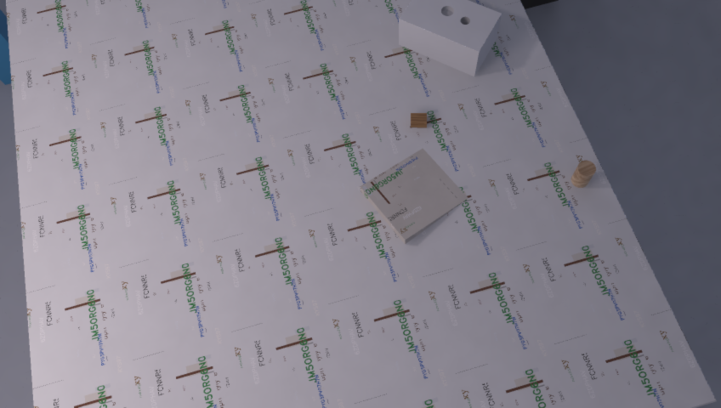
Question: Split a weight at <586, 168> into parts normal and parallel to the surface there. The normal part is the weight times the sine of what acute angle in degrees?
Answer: 90 degrees

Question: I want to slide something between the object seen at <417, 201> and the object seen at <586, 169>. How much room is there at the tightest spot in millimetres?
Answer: 174 millimeters

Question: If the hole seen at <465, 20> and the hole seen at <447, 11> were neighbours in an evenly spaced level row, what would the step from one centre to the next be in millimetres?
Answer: 37 millimeters

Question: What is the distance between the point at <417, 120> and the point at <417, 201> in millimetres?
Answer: 153 millimeters

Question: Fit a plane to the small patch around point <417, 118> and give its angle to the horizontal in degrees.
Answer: 1 degree

